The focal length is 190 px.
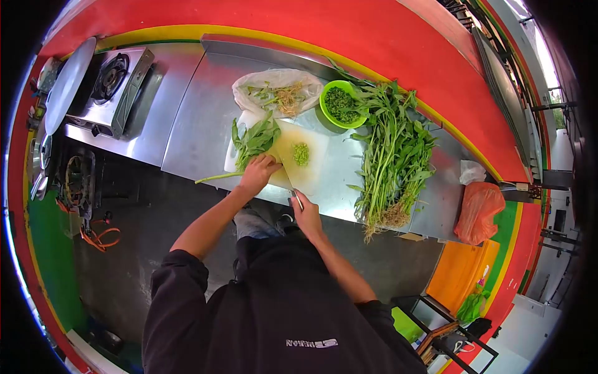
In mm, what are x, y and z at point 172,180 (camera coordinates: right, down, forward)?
(-858, -46, 1119)

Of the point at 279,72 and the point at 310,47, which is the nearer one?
the point at 310,47

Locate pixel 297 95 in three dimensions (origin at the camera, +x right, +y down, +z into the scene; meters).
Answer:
(0.003, -0.307, 0.587)

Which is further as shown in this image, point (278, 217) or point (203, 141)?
point (278, 217)

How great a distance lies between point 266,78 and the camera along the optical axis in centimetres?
55.6

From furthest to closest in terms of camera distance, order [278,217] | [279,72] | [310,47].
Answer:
[278,217] → [279,72] → [310,47]

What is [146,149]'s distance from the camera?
0.52 metres

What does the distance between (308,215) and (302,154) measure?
7.70 inches

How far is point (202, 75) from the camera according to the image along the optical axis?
541mm

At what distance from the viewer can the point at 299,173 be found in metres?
0.61

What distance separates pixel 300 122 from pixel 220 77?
1.105 feet

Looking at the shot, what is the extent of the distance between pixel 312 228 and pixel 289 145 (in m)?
0.27

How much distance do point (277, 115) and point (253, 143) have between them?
0.12 metres

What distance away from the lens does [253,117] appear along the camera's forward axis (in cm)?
56.8

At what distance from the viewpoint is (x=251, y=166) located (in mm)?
521

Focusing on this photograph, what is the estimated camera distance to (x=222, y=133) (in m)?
0.56

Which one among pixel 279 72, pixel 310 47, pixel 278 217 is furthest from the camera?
pixel 278 217

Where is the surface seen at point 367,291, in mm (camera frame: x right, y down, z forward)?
(163, 239, 373)

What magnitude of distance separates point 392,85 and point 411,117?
0.23m

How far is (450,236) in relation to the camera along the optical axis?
0.79 meters

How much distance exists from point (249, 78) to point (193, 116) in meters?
0.22

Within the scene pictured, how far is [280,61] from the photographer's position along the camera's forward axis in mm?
560

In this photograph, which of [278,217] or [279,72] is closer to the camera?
[279,72]
